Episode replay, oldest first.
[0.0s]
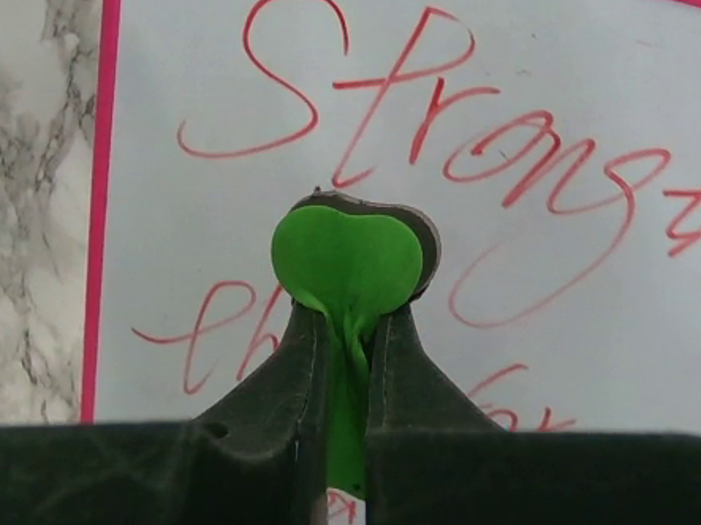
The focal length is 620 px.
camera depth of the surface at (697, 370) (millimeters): 195
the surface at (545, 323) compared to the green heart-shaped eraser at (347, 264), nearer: green heart-shaped eraser at (347, 264)
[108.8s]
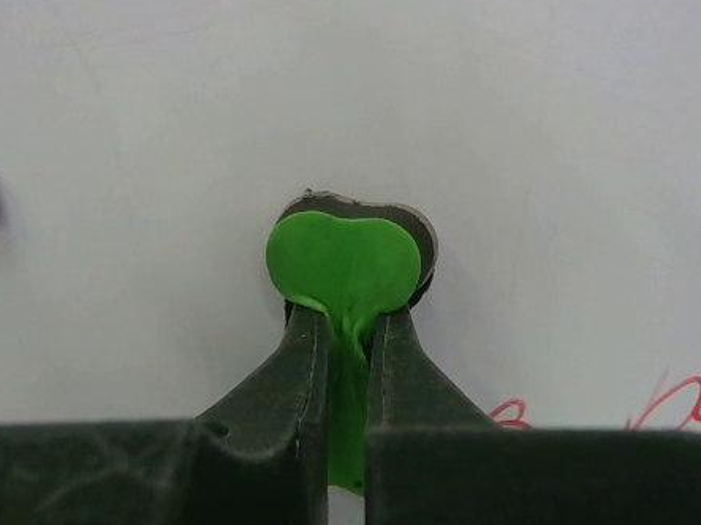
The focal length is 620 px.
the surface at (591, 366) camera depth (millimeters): 162
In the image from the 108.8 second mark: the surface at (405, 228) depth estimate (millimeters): 126
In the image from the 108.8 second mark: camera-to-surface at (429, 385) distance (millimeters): 91
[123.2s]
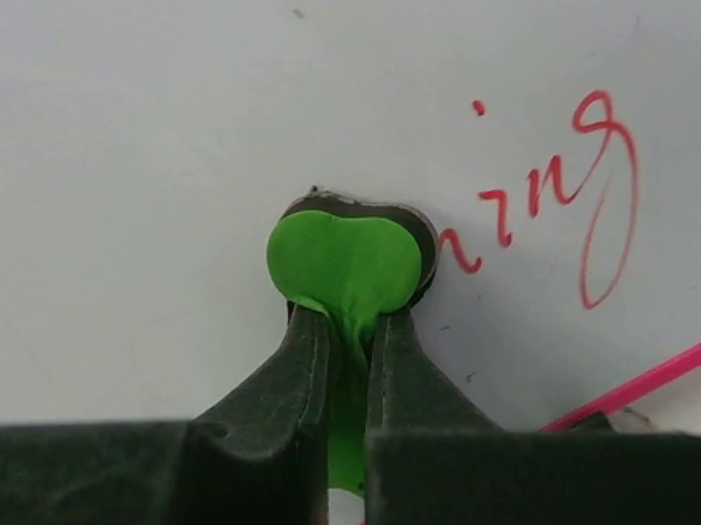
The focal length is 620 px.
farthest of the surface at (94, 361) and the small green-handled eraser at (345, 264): surface at (94, 361)
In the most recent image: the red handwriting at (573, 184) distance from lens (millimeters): 146
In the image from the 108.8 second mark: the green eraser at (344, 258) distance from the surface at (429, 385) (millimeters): 43
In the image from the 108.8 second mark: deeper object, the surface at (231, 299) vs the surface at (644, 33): surface at (231, 299)
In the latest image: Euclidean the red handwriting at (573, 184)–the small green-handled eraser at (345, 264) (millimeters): 61
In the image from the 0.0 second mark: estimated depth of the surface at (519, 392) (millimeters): 216
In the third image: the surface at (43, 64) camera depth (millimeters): 135
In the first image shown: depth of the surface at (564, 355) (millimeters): 205
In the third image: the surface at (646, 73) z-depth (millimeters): 137
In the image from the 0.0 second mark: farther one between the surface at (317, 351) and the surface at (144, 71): surface at (144, 71)
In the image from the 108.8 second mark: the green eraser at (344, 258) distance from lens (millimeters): 127
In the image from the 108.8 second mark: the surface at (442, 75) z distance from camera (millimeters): 133
